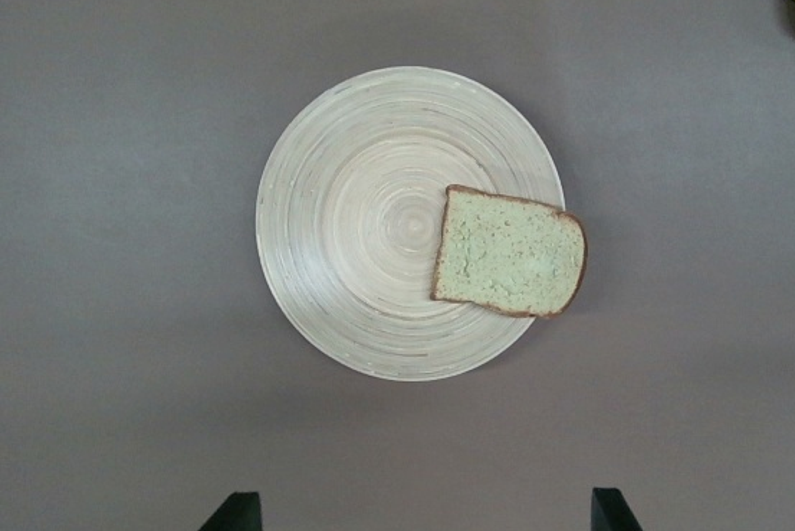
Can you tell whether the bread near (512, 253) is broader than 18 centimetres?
No.
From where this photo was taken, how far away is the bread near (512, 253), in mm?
527 millimetres.
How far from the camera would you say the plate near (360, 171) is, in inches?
21.8 inches.
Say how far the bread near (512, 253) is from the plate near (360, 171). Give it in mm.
173 millimetres.
